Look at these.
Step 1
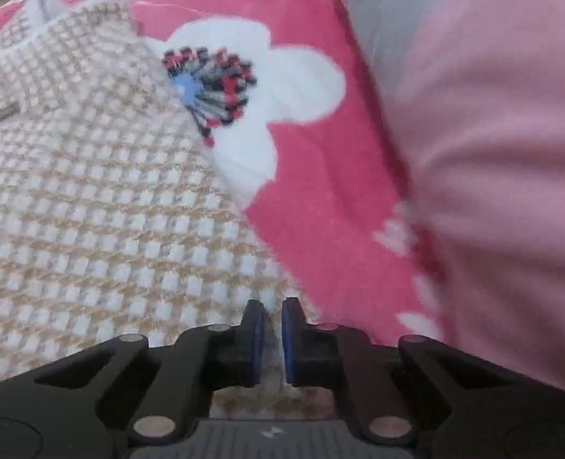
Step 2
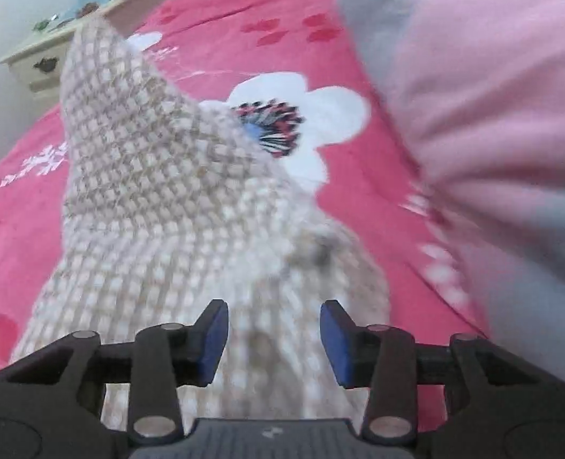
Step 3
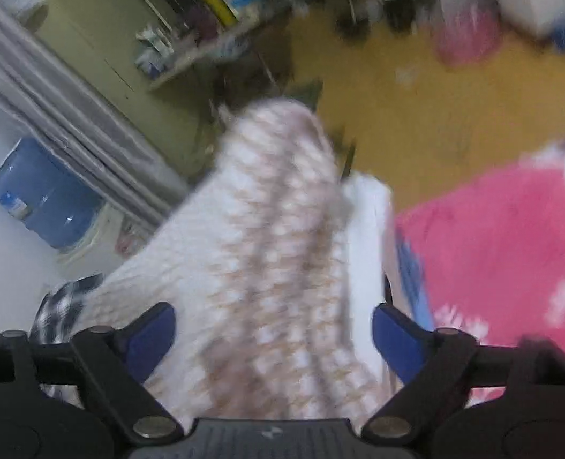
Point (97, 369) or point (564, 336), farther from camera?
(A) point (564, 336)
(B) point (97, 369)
A
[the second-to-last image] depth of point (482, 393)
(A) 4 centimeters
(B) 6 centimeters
B
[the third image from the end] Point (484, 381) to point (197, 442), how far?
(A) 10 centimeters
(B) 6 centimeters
B
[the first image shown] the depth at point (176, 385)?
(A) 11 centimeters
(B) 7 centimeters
B
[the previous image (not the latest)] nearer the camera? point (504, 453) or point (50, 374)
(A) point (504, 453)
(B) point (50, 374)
A
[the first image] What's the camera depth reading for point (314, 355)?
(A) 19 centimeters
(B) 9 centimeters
B
